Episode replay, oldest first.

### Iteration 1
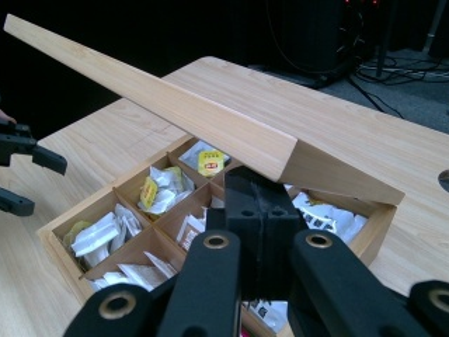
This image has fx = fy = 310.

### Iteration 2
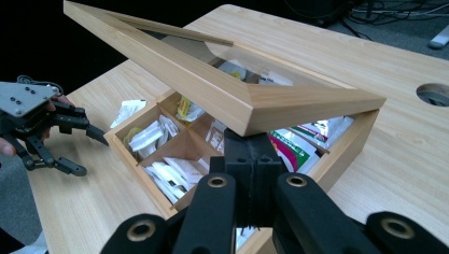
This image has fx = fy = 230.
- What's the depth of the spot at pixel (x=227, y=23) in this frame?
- I'd say 583 mm.
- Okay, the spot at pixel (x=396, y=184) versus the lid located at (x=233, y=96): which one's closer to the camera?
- That's the lid located at (x=233, y=96).
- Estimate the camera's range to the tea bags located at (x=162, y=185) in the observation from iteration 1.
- Somewhere near 316 mm.
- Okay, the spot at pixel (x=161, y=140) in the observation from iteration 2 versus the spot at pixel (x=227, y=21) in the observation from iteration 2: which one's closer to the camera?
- The spot at pixel (x=161, y=140) in the observation from iteration 2 is closest.
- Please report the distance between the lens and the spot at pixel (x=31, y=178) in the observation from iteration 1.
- Maybe 452 mm.
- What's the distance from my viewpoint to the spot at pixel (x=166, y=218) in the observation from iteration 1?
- Maybe 276 mm.
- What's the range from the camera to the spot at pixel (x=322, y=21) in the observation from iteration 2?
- The camera is 1642 mm from the spot at pixel (x=322, y=21) in the observation from iteration 2.
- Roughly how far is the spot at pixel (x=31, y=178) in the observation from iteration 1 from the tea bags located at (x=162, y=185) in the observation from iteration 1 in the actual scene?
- Roughly 261 mm in a straight line.
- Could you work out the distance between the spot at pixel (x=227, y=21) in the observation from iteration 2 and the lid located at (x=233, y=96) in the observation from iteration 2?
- Roughly 569 mm.
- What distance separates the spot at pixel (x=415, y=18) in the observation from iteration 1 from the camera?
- Roughly 1976 mm.
